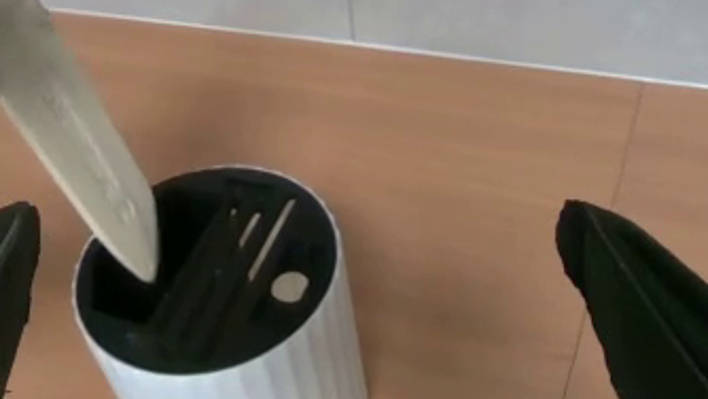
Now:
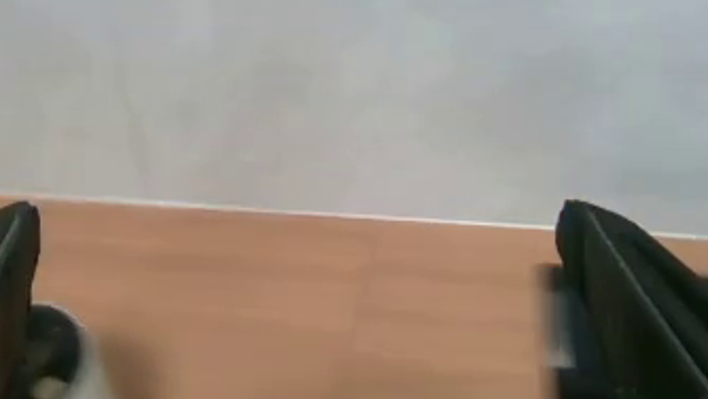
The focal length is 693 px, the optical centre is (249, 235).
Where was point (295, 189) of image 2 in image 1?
[545, 38]
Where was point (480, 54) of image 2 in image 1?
out of view
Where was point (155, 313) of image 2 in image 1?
[365, 178]
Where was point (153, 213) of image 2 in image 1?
[359, 57]
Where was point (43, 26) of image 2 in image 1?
out of view
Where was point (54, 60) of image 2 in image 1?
out of view
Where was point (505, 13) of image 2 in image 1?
out of view
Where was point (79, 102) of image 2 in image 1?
out of view
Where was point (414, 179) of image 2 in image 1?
out of view
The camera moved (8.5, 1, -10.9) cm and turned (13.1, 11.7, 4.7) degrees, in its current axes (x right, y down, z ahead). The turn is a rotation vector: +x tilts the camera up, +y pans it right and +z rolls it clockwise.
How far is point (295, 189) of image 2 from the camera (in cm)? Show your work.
Match in image 1: (545, 38)
Lens distortion: small
Without the rotation = (545, 38) rotated by (-13.1, -11.7, -4.7) degrees = (372, 193)
Shift in x = 372 - 295 = 77 px
Pixels from centre = 372 - 249 = 123 px
Depth = (focal length · move right - pixels from centre · move ahead) / shift = (693 · 8.5 - 123 · (-10.9)) / 77 = (5890.5 - (-1340.7)) / 77 = 7231.2 / 77 = 93.9 cm
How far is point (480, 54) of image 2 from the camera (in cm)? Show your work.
Match in image 1: out of view, so can't triangulate
Depth by eye ≈ 76.2 cm
